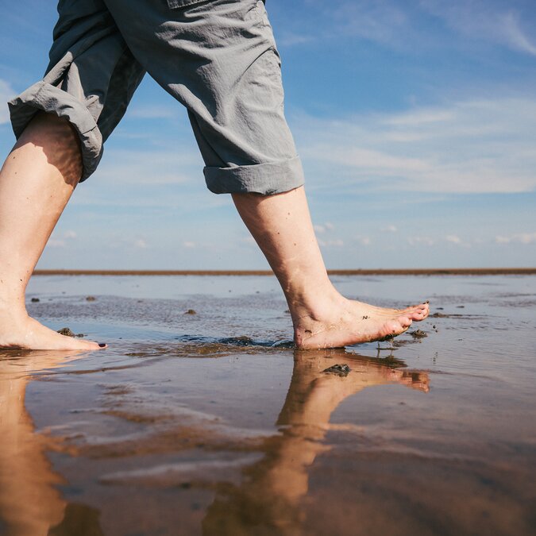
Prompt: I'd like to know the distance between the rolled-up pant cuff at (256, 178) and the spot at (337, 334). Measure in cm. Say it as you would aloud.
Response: thirty-five centimetres

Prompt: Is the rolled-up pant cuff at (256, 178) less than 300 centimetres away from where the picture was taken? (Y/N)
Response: Y

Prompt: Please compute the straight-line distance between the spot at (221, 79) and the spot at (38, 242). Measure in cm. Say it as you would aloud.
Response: forty-six centimetres

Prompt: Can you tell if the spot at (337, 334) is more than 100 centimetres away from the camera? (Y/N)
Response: Y

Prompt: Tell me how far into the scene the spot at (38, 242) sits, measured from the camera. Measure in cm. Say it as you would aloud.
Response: one hundred fifty centimetres

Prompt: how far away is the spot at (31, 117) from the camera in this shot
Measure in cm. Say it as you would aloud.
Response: one hundred forty-nine centimetres

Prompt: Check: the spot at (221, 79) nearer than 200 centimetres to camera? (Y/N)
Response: Y

